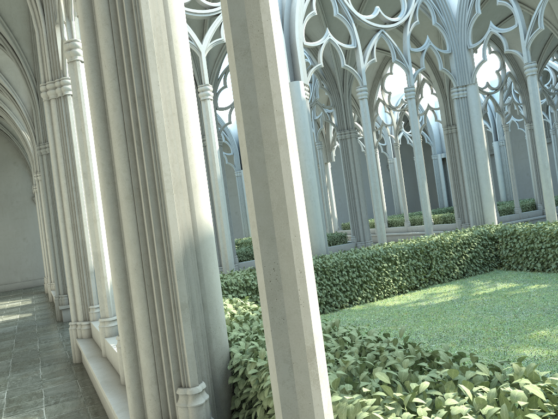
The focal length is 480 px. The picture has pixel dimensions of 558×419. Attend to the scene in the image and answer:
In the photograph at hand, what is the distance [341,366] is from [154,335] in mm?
1135

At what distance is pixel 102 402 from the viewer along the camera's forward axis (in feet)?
16.4

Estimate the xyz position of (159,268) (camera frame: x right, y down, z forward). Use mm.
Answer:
(-694, 340, 2803)

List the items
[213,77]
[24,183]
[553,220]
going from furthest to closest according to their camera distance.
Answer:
[24,183] > [213,77] > [553,220]

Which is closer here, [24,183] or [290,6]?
[290,6]

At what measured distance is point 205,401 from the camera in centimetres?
280

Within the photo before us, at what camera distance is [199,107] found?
1295 centimetres

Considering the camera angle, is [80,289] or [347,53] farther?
[347,53]

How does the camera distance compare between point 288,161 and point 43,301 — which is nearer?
point 288,161

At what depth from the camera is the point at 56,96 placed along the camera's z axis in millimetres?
6969

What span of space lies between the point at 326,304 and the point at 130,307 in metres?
5.24

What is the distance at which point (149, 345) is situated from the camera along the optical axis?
112 inches

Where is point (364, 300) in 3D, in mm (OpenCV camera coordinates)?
(1453, 1545, 8182)

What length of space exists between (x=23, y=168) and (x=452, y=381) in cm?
2384

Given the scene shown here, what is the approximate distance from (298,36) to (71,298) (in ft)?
19.5

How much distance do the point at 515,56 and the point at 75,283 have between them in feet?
60.8

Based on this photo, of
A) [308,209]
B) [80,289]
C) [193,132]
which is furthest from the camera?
[308,209]

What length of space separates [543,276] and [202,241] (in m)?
7.31

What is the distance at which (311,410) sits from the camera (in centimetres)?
152

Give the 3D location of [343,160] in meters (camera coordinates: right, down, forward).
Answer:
(2.01, -1.53, 15.02)

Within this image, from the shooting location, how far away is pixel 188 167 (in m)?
3.06

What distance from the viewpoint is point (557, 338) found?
498cm

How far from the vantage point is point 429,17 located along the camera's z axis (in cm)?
1129
